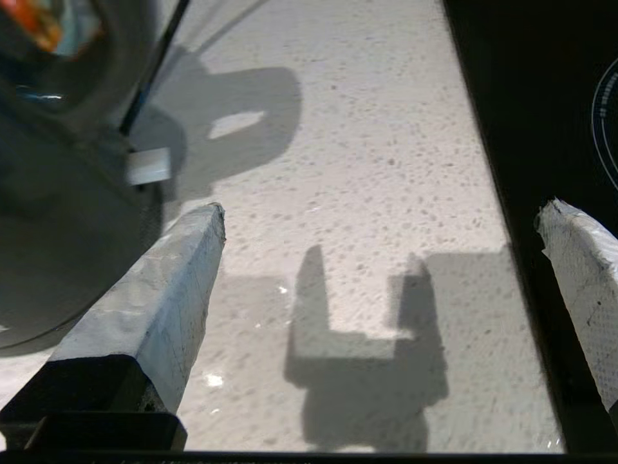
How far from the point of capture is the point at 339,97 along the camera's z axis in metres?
0.30

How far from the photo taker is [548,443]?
180mm

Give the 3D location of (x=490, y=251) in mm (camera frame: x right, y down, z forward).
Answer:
(103, 11, 227)

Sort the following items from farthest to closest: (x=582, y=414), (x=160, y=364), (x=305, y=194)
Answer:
(x=305, y=194) > (x=582, y=414) > (x=160, y=364)

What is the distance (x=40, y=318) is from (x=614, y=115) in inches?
13.77

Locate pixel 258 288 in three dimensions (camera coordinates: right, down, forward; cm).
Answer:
(-2.7, 3.2, 24.0)

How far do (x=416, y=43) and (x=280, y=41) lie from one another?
0.10 meters

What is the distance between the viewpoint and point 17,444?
68 millimetres

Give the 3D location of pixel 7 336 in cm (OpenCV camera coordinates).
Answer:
(-14.8, 5.2, 21.9)

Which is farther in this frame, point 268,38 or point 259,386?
point 268,38

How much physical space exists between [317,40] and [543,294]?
244mm

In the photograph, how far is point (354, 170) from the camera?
10.51 inches

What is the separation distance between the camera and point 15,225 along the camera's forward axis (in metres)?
0.17

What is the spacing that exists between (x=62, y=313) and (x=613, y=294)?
0.24m

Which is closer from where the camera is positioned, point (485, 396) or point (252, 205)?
point (485, 396)

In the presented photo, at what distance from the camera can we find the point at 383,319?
0.22 meters

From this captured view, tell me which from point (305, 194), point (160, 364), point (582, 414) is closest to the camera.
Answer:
point (160, 364)

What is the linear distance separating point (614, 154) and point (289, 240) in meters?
0.20

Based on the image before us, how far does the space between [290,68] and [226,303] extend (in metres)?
0.18

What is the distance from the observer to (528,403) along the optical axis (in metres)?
0.19

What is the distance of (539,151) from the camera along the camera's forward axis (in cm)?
24.8

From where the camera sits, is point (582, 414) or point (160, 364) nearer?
point (160, 364)

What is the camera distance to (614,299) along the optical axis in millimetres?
83
